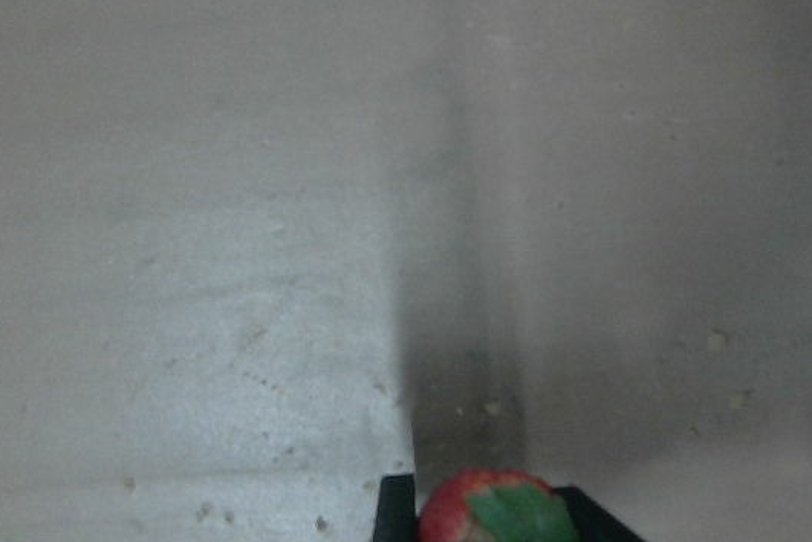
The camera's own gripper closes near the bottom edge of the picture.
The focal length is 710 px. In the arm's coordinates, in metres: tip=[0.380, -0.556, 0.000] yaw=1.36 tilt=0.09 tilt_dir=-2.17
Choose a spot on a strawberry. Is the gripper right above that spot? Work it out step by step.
Strawberry: at (499, 539)
Spot straight below the gripper: (485, 521)
Offset right in the image: about 0.004 m
Offset up in the image: about 0.012 m, ignoring height (the point only appears below the landing spot because of the viewpoint)
Image right, in the arm's axes = (cos(yaw), sin(yaw)) = (cos(1.36), sin(1.36)) = (0.209, 0.978)
Image up, in the arm's axes = (-sin(yaw), cos(yaw)) = (-0.978, 0.209)
Move = offset right * image right + offset up * image up = 0.004 * (0.209, 0.978) + 0.012 * (-0.978, 0.209) = (-0.011, 0.006) m
Goal = tip + move = (0.380, -0.556) + (-0.011, 0.006) = (0.369, -0.550) m
Distance to move = sqrt((-0.011)^2 + 0.006^2) = 0.013 m
Lined up (within 0.02 m)? 0.013 < 0.02, so yes
